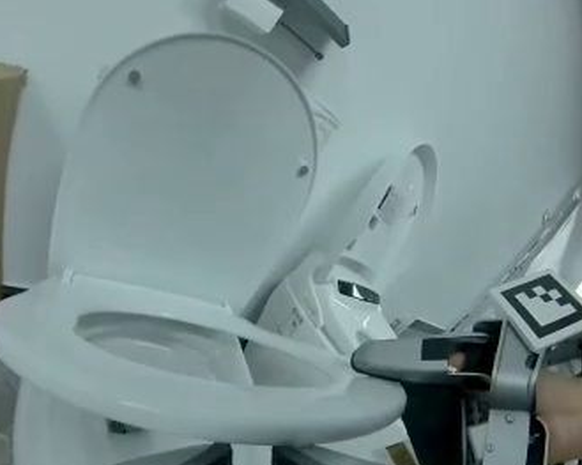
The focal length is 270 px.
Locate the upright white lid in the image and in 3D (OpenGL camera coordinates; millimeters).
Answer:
(190, 156), at (-132, 108, -355)

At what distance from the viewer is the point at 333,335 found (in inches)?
27.13

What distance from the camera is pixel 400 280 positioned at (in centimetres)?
141.5

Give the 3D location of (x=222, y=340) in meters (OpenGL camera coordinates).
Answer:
(-0.125, -0.196, -0.451)

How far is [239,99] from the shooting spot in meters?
0.359

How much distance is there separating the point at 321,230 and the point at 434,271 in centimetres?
95.2

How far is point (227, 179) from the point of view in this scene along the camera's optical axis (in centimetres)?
39.4

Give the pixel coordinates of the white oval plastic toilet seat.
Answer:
[207,409]

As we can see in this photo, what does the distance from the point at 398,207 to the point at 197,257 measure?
2.482ft

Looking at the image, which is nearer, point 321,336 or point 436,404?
point 436,404

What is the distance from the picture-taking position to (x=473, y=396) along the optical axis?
162mm

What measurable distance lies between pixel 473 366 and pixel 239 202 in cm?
35.9

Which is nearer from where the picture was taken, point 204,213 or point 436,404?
point 436,404

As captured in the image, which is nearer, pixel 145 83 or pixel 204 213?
pixel 145 83

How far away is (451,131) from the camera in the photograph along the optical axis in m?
0.973

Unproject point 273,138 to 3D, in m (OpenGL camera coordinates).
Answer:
(-0.024, 0.139, -0.404)

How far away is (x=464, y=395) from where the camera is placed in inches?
6.50

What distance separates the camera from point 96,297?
0.323m

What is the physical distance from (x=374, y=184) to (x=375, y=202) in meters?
0.049
